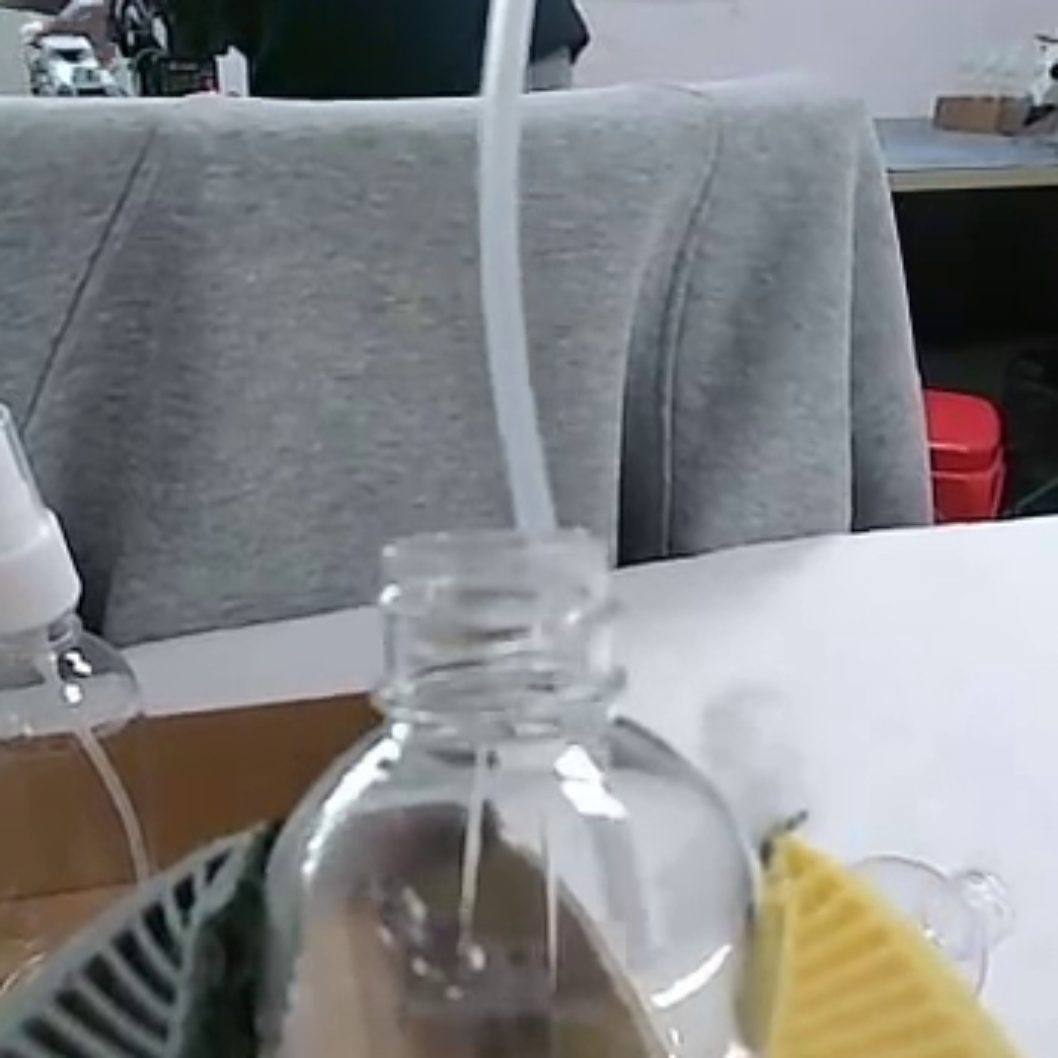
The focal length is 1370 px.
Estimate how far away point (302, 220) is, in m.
0.47
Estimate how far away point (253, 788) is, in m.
0.38
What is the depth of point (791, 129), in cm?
50.0
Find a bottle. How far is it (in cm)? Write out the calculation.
Location: (509, 901)
Endpoints: (269, 922), (752, 922)
Apparent size = 752 - 269 = 483 px
True size ~ 3.9 cm
Distance from the camera = focal length * true size / apparent size = 1370 * 3.9 / 483 = 11.1 cm
